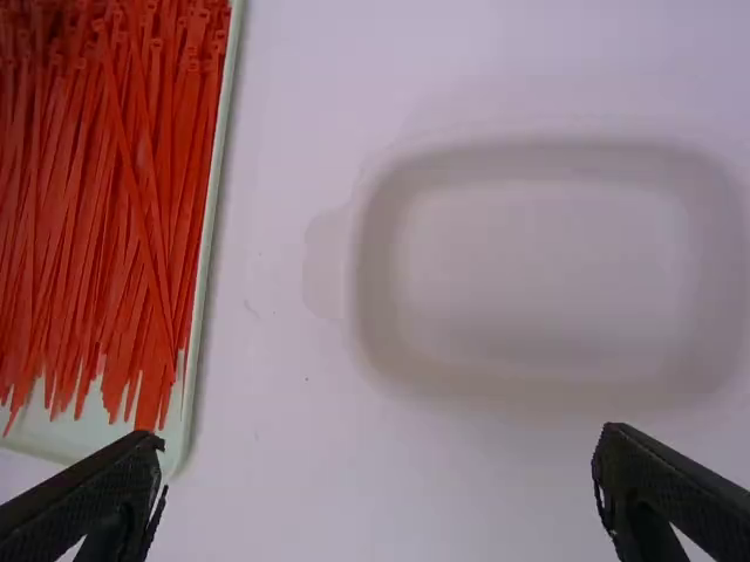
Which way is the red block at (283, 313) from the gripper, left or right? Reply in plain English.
No red block in view, so I can't say.
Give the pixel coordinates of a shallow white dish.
(539, 269)
